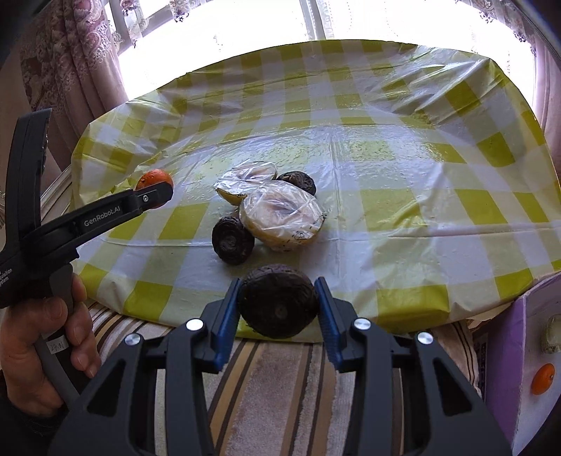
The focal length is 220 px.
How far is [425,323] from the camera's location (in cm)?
11.6

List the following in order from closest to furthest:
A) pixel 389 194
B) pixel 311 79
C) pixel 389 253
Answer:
pixel 389 253
pixel 389 194
pixel 311 79

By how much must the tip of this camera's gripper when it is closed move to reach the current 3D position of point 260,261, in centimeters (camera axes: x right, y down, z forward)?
(-1.6, -1.2, 4.6)

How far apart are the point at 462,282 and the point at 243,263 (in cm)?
17.9

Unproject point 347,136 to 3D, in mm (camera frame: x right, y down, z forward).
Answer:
(101, -140, 289)

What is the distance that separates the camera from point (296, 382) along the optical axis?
4.17 inches

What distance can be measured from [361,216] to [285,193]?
70 millimetres

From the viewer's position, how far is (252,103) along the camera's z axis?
47.0 cm

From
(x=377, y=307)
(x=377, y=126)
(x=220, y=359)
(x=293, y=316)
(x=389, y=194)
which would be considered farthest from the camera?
(x=377, y=126)

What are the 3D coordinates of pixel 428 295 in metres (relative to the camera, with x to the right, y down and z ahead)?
(0.104, 0.045, 0.119)

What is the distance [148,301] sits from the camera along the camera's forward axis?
16.9 cm

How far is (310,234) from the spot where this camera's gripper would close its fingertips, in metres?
0.046

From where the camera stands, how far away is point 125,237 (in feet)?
0.820

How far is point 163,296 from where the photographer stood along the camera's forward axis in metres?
0.171

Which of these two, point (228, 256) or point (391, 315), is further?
point (228, 256)

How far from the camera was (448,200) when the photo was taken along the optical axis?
0.169m

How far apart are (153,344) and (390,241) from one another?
17.0 centimetres

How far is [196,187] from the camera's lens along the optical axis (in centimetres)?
28.3

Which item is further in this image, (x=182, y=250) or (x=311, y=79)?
(x=311, y=79)

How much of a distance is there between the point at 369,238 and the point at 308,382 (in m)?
0.117

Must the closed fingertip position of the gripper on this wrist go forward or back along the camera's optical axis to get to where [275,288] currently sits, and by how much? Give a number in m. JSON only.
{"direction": "back", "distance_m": 0.029}

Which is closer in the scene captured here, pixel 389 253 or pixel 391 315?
pixel 391 315

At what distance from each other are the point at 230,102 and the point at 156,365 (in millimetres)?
579

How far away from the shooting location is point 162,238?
0.227 metres

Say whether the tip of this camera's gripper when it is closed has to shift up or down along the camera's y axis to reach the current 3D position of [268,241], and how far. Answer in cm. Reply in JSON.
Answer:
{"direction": "up", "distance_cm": 2.9}

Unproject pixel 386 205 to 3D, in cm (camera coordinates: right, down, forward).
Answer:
(10.0, -2.4, 18.5)
